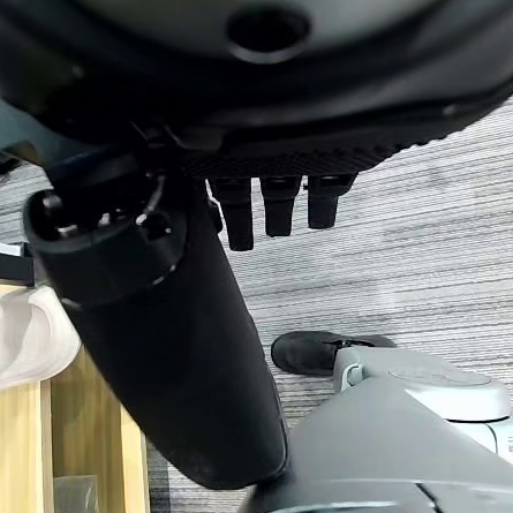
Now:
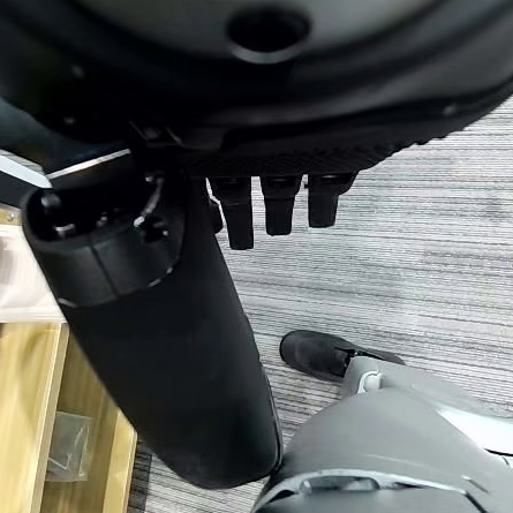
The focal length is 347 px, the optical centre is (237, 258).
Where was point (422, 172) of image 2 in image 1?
hidden
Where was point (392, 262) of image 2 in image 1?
[357, 248]
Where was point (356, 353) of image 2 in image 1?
[344, 343]
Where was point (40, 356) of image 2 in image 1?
[25, 421]
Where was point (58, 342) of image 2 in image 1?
[40, 402]
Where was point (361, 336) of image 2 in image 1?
[345, 325]
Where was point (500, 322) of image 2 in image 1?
[471, 280]
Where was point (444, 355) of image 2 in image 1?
[427, 325]
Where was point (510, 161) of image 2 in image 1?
hidden
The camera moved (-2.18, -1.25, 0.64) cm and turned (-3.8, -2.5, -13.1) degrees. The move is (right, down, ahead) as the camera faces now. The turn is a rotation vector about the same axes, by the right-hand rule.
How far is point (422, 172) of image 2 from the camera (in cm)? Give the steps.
Same point in image 1: hidden, so can't triangulate
Estimated depth ≈ 56.8 cm
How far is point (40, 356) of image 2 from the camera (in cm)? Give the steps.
Same point in image 1: (25, 421)
Lens distortion: small
Without the rotation = (25, 421) rotated by (3.8, 2.5, 13.1) degrees = (23, 343)
Shift in x = 23 - 40 = -17 px
Pixels from centre = 23 - 237 = -214 px
Depth = (focal length · move right - pixels from centre · move ahead) / shift = (347 · (-2.18) - (-214) · 0.64) / (-17) = (-756.46 - (-136.96)) / (-17) = -619.5 / (-17) = 36.4 cm
